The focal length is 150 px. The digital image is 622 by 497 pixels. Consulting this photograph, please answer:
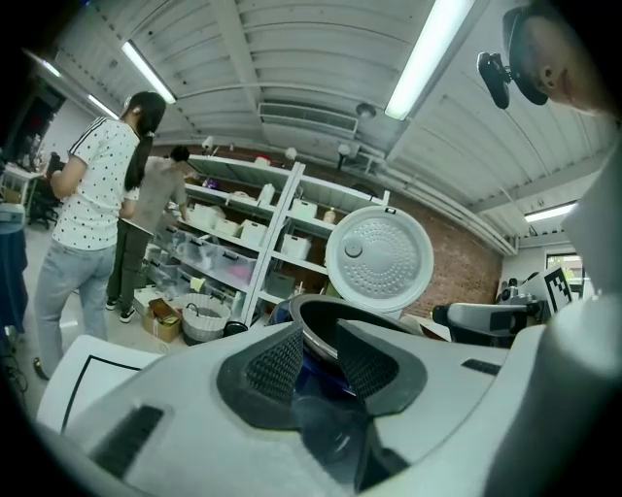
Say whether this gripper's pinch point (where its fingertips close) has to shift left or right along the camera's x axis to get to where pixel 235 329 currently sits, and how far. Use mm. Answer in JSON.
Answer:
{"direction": "left", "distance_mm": 758}

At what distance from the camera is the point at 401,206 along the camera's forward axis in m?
2.064

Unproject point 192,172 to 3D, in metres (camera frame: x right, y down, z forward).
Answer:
(-1.811, -1.124, 1.633)

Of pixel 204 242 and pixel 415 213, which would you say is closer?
pixel 204 242

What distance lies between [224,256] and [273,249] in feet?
1.602

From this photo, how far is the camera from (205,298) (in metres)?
1.140

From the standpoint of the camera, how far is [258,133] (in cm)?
206.7

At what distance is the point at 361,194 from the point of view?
140.7cm

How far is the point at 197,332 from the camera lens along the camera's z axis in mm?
838

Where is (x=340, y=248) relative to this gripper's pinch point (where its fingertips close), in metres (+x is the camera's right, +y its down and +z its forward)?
(0.054, -0.053, 0.263)

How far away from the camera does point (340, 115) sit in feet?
4.187

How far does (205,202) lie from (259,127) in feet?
4.904

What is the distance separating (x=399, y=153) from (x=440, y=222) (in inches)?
53.34

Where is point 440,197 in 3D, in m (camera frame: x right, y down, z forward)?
(1.787, -0.740, 1.681)

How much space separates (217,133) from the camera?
216.0 centimetres

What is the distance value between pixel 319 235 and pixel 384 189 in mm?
1280

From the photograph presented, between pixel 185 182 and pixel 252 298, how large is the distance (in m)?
1.823

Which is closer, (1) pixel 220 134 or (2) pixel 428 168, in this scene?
(2) pixel 428 168

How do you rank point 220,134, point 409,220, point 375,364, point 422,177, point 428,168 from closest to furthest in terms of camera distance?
point 375,364
point 409,220
point 428,168
point 422,177
point 220,134

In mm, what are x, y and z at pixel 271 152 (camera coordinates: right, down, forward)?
(-717, -1537, 2052)

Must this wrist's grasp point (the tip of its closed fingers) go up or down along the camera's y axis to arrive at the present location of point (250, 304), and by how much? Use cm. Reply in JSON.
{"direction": "down", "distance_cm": 49.3}

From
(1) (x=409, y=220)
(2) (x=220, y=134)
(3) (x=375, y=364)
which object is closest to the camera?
(3) (x=375, y=364)

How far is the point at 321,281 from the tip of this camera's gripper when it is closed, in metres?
1.828

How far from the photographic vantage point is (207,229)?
4.474 ft

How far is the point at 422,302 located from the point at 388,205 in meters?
1.628

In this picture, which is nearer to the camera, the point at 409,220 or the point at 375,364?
the point at 375,364

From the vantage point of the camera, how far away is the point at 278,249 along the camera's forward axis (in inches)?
60.71
